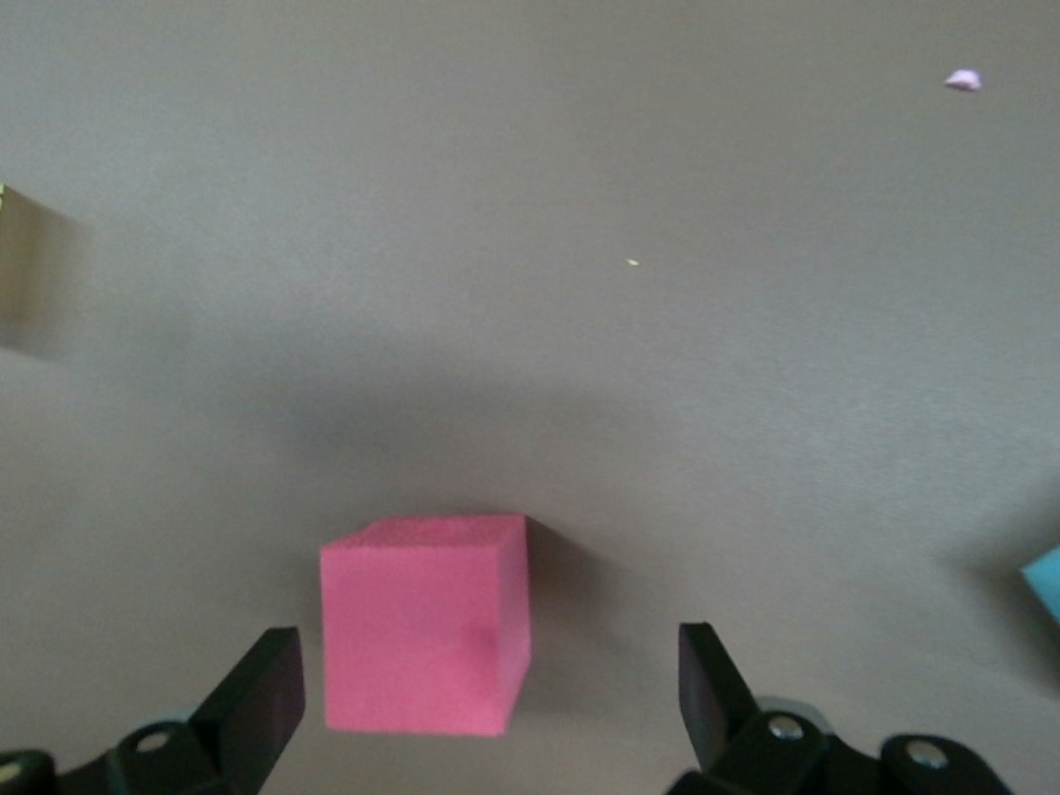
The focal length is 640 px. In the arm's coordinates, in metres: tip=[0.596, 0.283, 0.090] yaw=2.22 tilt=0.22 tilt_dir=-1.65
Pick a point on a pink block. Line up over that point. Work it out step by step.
Pink block: at (428, 592)
Going straight down, the gripper lands at: (543, 556)
Offset right in the image ~ -0.027 m
Offset up in the image ~ 0.001 m
Image right, in the arm's axes = (cos(yaw), sin(yaw)) = (cos(2.22), sin(2.22)) = (-0.605, 0.797)
Image up, in the arm's axes = (-sin(yaw), cos(yaw)) = (-0.797, -0.605)
Move = offset right * image right + offset up * image up = -0.027 * (-0.605, 0.797) + 0.001 * (-0.797, -0.605) = (0.016, -0.022) m
New position = tip + move = (0.596, 0.283) + (0.016, -0.022) = (0.612, 0.261) m
Distance to move = sqrt(0.016**2 + (-0.022)**2) = 0.027 m
Lined up to begin with (within 0.02 m)? 0.027 >= 0.02, so no
